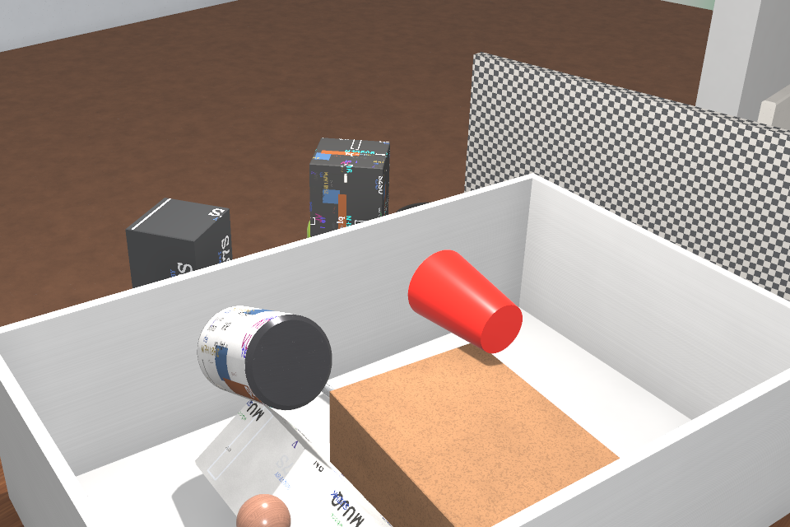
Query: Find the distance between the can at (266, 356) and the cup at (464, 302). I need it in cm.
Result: 22.3
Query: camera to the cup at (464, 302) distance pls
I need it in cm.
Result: 87.6
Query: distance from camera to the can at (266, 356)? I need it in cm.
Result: 72.5
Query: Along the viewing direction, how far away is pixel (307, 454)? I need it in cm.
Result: 74.7
